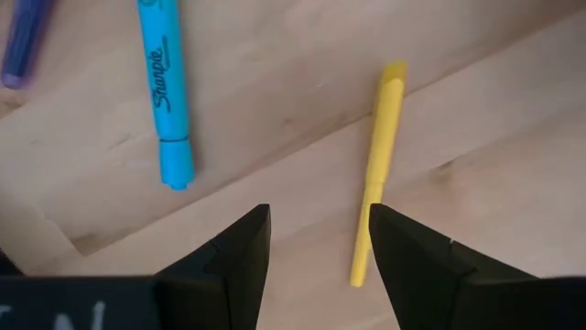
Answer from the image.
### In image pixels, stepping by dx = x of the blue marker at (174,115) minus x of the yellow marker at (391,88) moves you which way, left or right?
left

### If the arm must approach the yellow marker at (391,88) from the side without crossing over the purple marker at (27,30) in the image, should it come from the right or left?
right

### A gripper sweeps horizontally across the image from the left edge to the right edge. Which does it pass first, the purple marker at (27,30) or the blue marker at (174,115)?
the purple marker

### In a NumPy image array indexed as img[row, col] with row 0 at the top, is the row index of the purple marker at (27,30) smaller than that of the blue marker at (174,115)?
yes

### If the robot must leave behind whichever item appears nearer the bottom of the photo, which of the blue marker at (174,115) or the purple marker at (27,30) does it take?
the purple marker

